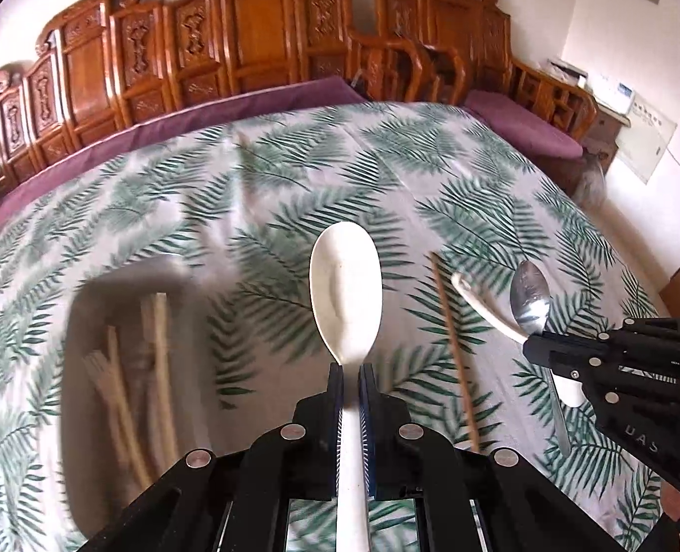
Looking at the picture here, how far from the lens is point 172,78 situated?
2.722 ft

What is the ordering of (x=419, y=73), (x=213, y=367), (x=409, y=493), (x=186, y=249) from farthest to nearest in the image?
(x=419, y=73) > (x=186, y=249) > (x=213, y=367) > (x=409, y=493)

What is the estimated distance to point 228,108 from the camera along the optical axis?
83.7 centimetres

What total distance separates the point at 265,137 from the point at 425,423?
0.46m

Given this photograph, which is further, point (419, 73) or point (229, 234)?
point (419, 73)

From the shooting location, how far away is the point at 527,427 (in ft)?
0.60

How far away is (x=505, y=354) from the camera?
225 millimetres

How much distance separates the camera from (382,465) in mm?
68

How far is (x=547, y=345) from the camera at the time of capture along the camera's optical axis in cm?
14.2

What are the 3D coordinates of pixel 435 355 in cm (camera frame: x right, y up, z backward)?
(7.5, -6.2, -22.5)

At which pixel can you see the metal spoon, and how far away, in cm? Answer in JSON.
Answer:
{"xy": [531, 301], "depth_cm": 15.7}

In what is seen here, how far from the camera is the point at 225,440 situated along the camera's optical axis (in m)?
0.18

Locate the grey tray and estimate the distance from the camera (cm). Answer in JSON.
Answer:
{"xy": [103, 316], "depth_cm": 21.4}

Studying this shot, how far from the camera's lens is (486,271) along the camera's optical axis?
0.928ft

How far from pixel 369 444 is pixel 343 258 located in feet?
0.32

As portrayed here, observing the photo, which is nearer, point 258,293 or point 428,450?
point 428,450

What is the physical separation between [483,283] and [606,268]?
22.4 centimetres

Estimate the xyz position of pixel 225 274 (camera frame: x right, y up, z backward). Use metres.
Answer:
(-0.107, 0.003, -0.272)

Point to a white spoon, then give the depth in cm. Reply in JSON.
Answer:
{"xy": [347, 286], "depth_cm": 14.8}

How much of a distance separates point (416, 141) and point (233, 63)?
87.5 cm
